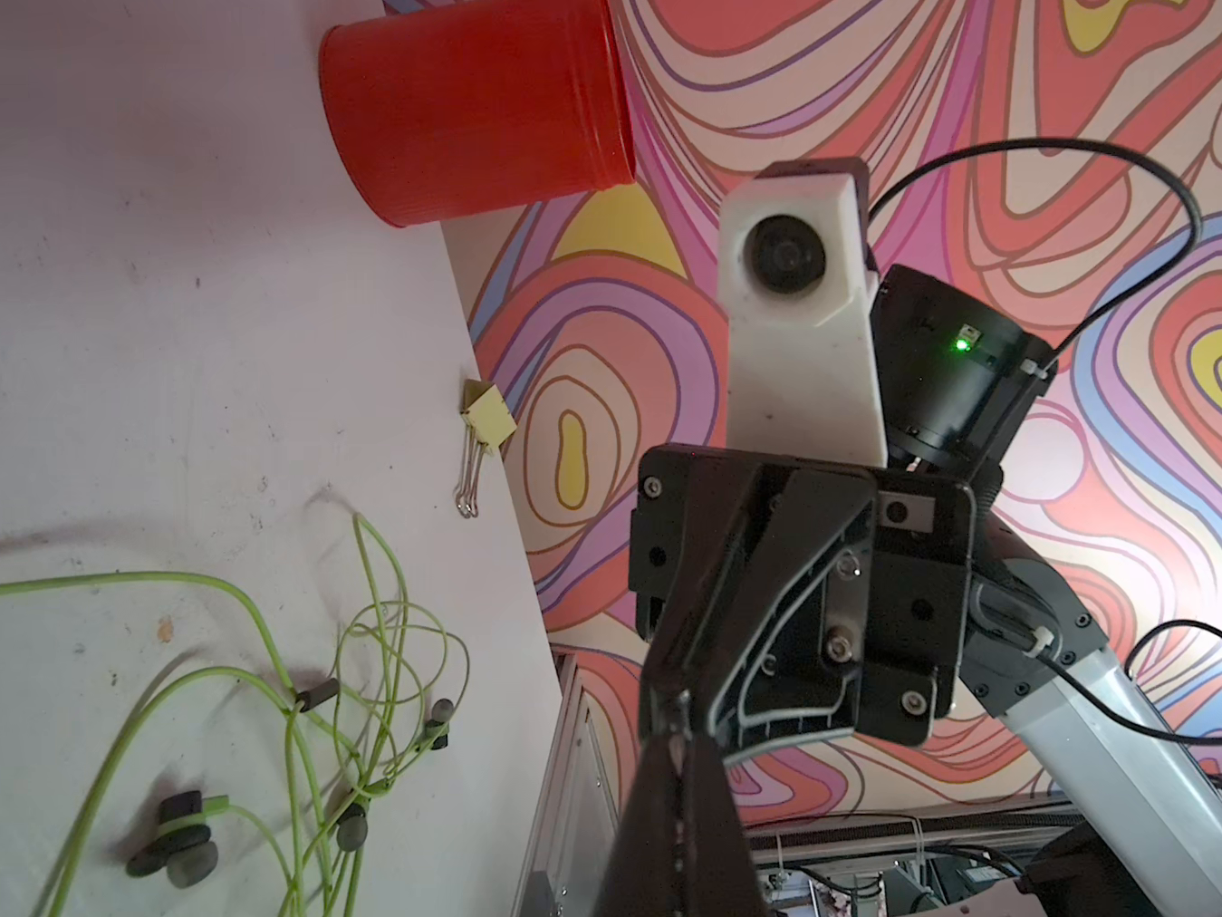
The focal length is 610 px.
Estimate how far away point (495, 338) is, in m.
0.547
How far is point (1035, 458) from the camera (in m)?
0.569
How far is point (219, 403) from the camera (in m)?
0.227
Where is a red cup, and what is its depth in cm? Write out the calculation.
Position in the image: (476, 104)
Endpoints: (333, 136), (620, 74)
Size in the image = √((620 − 333)² + (136 − 74)²) = 294 px
Actual size ≈ 15.8 cm
Depth = focal length × actual size / size in the image = 610 × 15.8 / 294 = 32.8 cm
